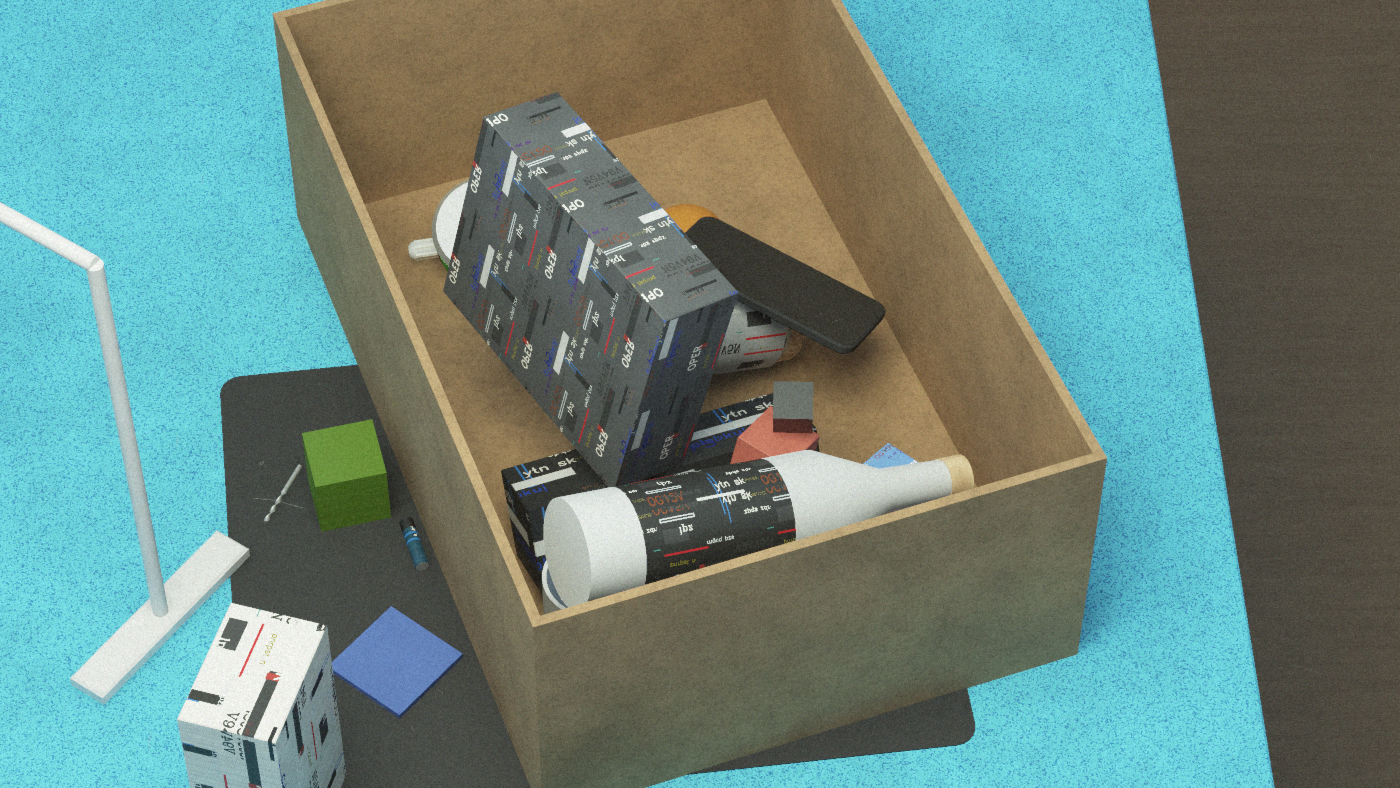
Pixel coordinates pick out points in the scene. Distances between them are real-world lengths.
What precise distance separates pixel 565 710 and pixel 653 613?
99 mm

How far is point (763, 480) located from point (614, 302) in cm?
15.7

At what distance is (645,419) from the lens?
7.697 ft

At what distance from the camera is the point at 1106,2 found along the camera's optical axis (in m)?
2.872

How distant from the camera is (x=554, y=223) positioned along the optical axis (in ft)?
7.668

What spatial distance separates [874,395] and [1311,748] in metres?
0.981

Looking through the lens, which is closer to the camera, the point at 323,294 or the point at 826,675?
the point at 826,675

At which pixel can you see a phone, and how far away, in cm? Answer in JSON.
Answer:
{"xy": [788, 287], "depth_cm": 253.8}

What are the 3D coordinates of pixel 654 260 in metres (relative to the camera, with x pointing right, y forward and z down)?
(-0.031, 2.304, -0.090)

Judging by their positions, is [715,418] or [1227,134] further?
[1227,134]

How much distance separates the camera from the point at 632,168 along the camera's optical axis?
2741mm

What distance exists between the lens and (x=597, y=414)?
237.4cm

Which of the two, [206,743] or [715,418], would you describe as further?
[715,418]

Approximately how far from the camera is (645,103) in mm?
2745

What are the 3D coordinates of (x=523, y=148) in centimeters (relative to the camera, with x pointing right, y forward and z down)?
(-12.1, 235.1, -16.8)

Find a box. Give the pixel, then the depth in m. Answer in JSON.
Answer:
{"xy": [587, 290], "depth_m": 2.332}

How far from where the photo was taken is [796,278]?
2551mm

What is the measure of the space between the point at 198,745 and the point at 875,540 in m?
0.457

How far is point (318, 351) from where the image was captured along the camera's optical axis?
2.618 m
